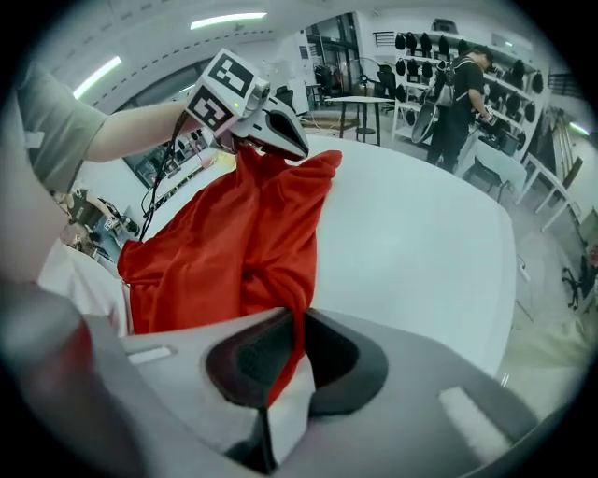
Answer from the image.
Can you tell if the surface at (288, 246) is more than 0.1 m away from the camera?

yes

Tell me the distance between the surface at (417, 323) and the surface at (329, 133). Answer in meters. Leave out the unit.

3.374

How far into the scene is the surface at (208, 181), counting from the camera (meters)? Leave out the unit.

0.372

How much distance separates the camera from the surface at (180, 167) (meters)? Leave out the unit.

2.616

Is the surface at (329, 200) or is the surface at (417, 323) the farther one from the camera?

surface at (329, 200)

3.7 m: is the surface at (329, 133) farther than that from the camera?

no

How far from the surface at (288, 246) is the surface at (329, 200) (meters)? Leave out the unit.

0.103

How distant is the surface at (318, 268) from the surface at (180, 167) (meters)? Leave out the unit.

4.166

